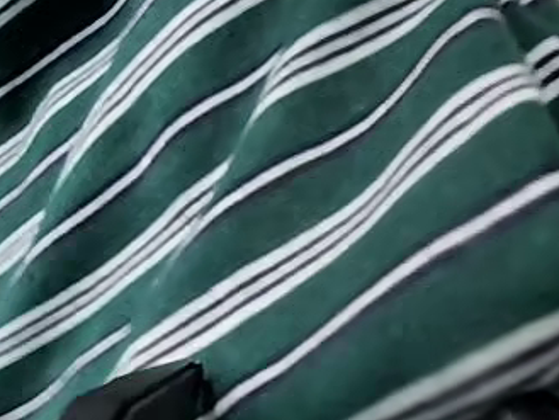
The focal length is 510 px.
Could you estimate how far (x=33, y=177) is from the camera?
0.169m

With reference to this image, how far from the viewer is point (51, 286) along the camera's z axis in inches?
5.52

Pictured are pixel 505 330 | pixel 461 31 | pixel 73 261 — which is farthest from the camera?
pixel 73 261

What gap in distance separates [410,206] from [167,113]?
0.241ft

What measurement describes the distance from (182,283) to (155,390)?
0.113 ft

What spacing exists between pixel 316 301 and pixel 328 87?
0.043 m

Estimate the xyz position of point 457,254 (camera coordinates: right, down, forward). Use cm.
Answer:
(2.8, 0.7, 7.9)

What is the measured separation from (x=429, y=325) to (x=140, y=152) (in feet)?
0.311

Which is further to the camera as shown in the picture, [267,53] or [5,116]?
[5,116]

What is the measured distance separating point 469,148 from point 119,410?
6.7 centimetres

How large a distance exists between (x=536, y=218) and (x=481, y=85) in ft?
0.096

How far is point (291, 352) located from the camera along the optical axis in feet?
0.289

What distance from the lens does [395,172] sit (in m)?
0.093

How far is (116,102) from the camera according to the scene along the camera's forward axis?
15.3 centimetres

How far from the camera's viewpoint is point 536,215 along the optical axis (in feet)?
0.235

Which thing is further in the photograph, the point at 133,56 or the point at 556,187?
the point at 133,56

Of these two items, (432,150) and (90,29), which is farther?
(90,29)

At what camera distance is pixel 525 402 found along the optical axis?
61mm

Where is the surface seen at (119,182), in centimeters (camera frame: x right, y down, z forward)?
(-4.2, -0.6, 14.4)

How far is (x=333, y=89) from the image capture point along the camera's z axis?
106 mm

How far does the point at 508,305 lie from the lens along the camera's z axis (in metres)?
0.069

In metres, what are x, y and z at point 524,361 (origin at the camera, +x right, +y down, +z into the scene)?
(0.033, 0.020, 0.066)

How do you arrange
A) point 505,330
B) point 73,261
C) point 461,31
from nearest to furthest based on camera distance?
point 505,330 → point 461,31 → point 73,261
